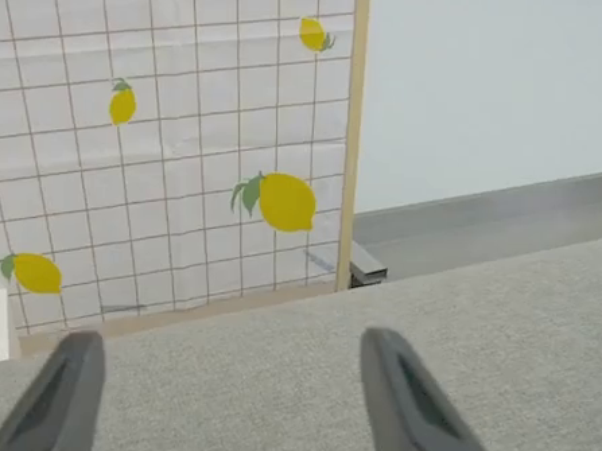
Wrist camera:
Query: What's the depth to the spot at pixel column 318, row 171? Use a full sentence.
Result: The spot at pixel column 318, row 171 has a depth from the camera of 0.901 m.
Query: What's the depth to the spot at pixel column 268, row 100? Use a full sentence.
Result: The spot at pixel column 268, row 100 has a depth from the camera of 0.830 m.
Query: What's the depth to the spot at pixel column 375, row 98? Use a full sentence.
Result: The spot at pixel column 375, row 98 has a depth from the camera of 1.108 m.
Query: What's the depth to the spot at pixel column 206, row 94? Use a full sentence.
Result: The spot at pixel column 206, row 94 has a depth from the camera of 0.796 m.
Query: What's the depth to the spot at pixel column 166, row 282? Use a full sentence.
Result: The spot at pixel column 166, row 282 has a depth from the camera of 0.872 m.
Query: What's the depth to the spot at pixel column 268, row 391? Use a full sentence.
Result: The spot at pixel column 268, row 391 has a depth from the camera of 0.289 m.
